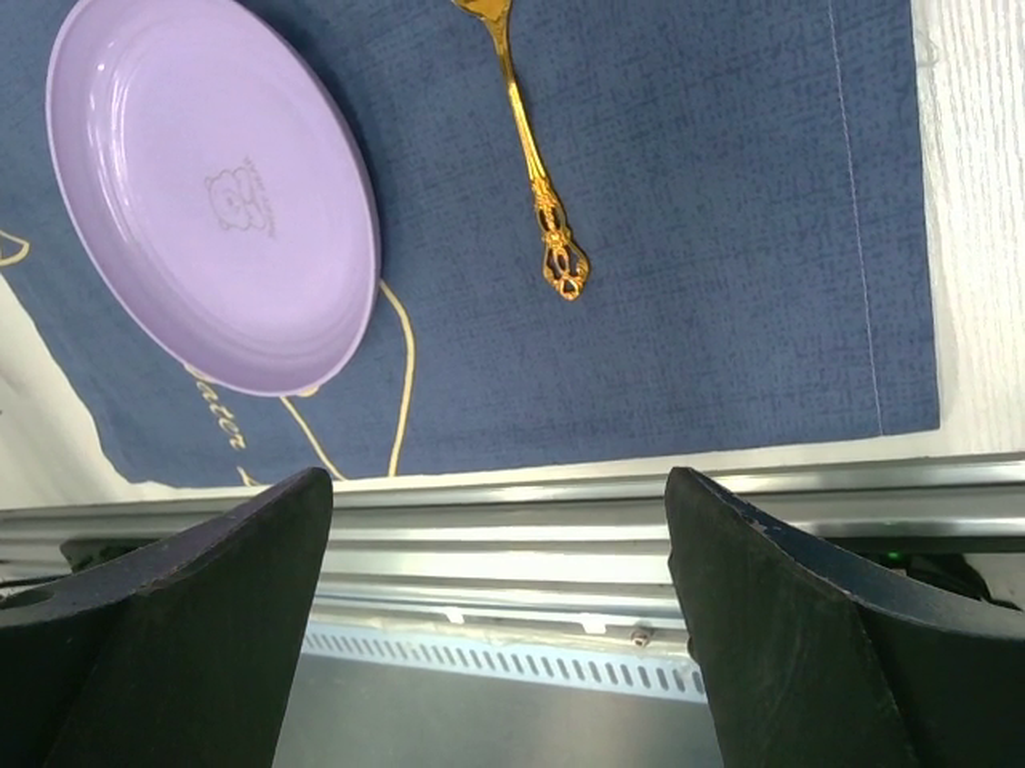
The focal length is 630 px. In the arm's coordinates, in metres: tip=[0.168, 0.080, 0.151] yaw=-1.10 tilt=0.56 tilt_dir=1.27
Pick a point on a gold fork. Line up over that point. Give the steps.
Gold fork: pixel (567, 268)
Going straight down, the gripper lands at: (635, 294)
Error right in the picture ≈ -0.030 m
Error up in the picture ≈ 0.007 m
Picture right, in the arm's axes = (cos(yaw), sin(yaw)) = (cos(-1.10), sin(-1.10)) = (0.454, -0.891)
Picture up, in the arm's axes = (-sin(yaw), cos(yaw)) = (0.891, 0.454)
Move = error right × picture right + error up × picture up = -0.030 × (0.454, -0.891) + 0.007 × (0.891, 0.454) = (-0.007, 0.030) m
Target = tip + move = (0.168, 0.080) + (-0.007, 0.030) = (0.161, 0.110) m
Length of the move = √((-0.007)² + 0.030²) = 0.031 m
Already lined up (within 0.02 m)? 0.031 ≥ 0.02, so no
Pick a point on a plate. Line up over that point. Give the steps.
Plate: pixel (212, 175)
Going straight down, the gripper lands at: (635, 294)
Error right in the picture ≈ -0.220 m
Error up in the picture ≈ 0.031 m
Picture right, in the arm's axes = (cos(yaw), sin(yaw)) = (cos(-1.10), sin(-1.10)) = (0.454, -0.891)
Picture up, in the arm's axes = (-sin(yaw), cos(yaw)) = (0.891, 0.454)
Move = error right × picture right + error up × picture up = -0.220 × (0.454, -0.891) + 0.031 × (0.891, 0.454) = (-0.072, 0.210) m
Target = tip + move = (0.168, 0.080) + (-0.072, 0.210) = (0.096, 0.290) m
Length of the move = √((-0.072)² + 0.210²) = 0.222 m
Already lined up (within 0.02 m)? 0.222 ≥ 0.02, so no
